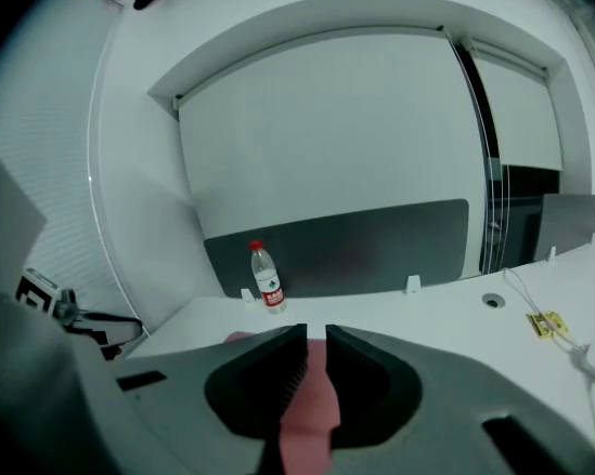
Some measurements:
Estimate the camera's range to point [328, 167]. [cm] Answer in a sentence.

The depth of point [328, 167] is 53.3 cm.

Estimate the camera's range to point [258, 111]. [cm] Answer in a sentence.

The depth of point [258, 111] is 54.1 cm.

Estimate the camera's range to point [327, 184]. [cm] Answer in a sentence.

The depth of point [327, 184] is 55.0 cm.

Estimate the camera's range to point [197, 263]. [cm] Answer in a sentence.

The depth of point [197, 263] is 75.4 cm.

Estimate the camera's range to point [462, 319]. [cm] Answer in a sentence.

The depth of point [462, 319] is 23.1 cm.

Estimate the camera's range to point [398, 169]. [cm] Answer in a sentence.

The depth of point [398, 169] is 46.9 cm.

